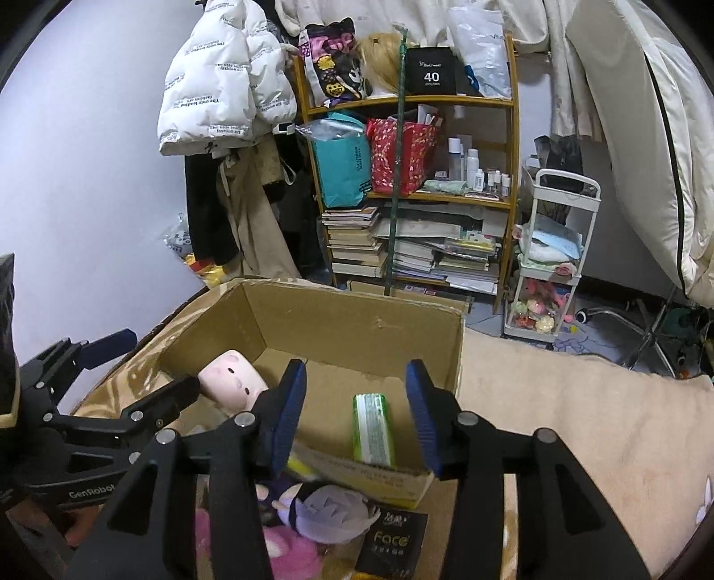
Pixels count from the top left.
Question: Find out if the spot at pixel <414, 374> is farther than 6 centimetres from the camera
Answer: Yes

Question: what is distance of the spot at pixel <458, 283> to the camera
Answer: ~94.6 centimetres

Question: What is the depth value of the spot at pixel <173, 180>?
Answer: ~92.3 centimetres

